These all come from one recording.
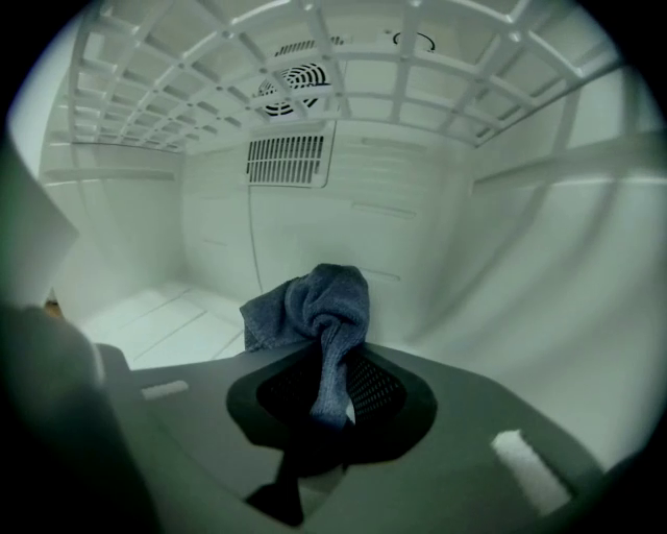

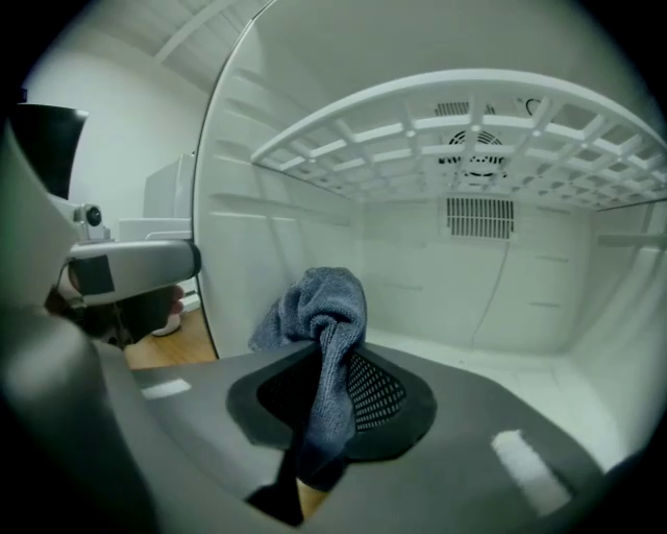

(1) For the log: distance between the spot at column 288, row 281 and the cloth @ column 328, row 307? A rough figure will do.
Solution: 6 centimeters
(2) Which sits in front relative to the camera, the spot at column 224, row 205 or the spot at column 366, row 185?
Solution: the spot at column 224, row 205
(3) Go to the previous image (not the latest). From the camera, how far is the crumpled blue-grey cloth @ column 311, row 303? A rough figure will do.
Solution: 10 centimeters
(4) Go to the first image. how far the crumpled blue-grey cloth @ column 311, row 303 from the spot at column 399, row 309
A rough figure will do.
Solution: 10 centimeters
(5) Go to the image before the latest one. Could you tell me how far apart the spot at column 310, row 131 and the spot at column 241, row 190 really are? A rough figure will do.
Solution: 10 centimeters
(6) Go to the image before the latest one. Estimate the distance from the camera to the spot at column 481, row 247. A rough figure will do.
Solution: 11 centimeters
